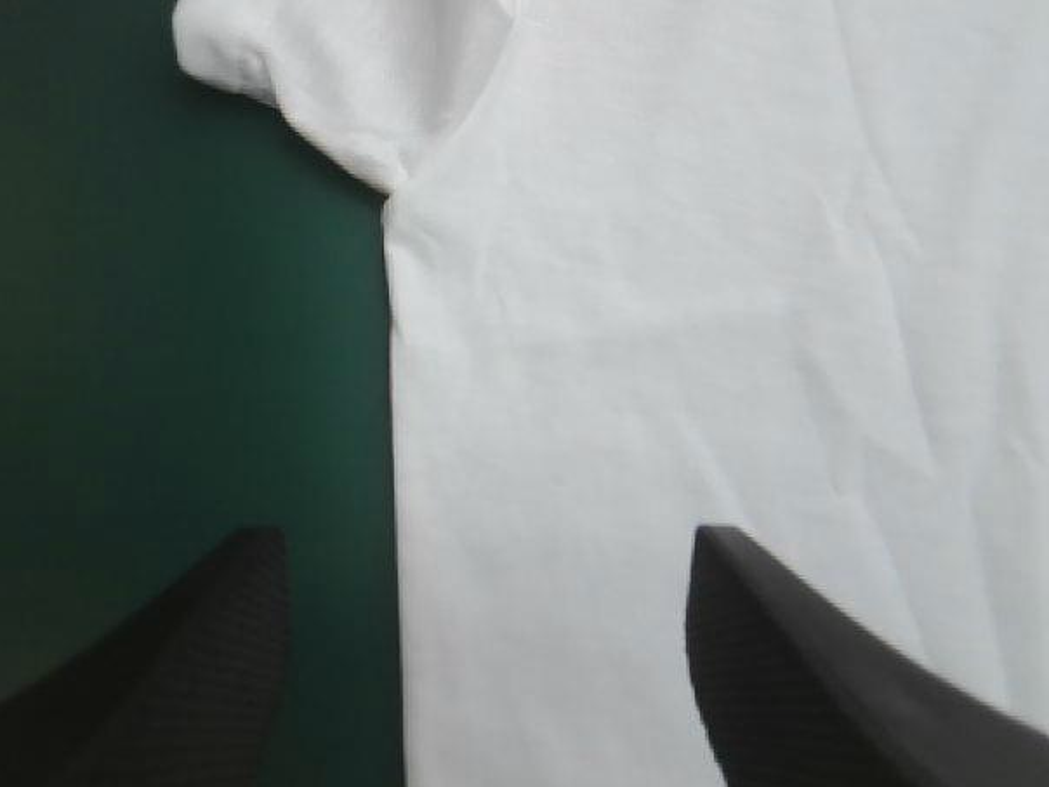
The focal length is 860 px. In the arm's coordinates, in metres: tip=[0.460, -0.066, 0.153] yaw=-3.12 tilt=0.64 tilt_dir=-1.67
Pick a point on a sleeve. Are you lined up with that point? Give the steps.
Sleeve: at (355, 73)
Where the gripper would land, going straight down: (470, 592)
Error right in the picture ≈ -0.024 m
Error up in the picture ≈ 0.125 m
Picture right, in the arm's axes = (cos(yaw), sin(yaw)) = (cos(-3.12), sin(-3.12)) = (-1.000, -0.022)
Picture up, in the arm's axes = (-sin(yaw), cos(yaw)) = (0.022, -1.000)
Move = error right × picture right + error up × picture up = -0.024 × (-1.000, -0.022) + 0.125 × (0.022, -1.000) = (0.027, -0.124) m
Target = tip + move = (0.460, -0.066) + (0.027, -0.124) = (0.487, -0.190) m
Distance to move = √(0.027² + (-0.124)²) = 0.127 m
Lined up (within 0.02 m)? 0.127 ≥ 0.02, so no
